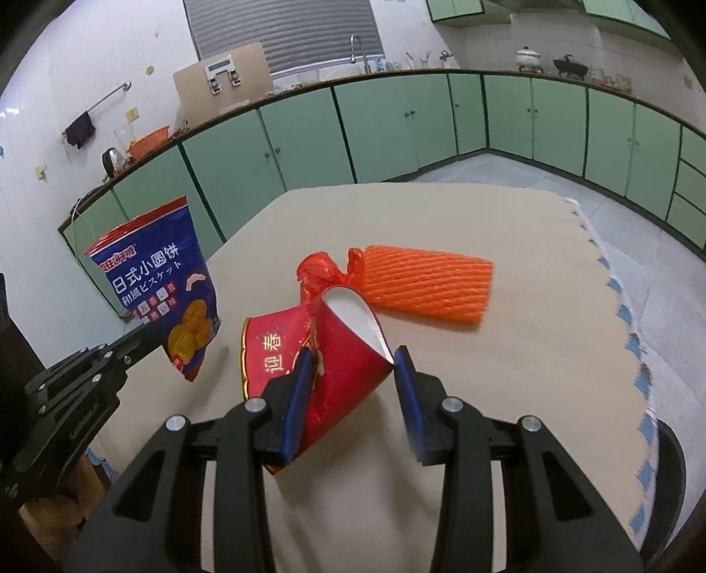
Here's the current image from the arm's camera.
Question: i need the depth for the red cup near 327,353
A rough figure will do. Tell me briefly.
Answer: Looks like 113 millimeters.

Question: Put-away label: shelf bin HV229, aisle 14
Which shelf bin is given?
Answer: Shelf bin HV229

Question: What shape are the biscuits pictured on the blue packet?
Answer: Round

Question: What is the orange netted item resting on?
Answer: The orange netted item is on the beige-topped table.

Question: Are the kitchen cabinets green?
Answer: Yes, the kitchen cabinets are green.

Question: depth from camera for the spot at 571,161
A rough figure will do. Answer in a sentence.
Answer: I'd say 1311 millimeters.

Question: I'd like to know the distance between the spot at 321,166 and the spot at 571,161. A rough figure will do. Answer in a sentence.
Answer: The distance is about 1770 millimeters.

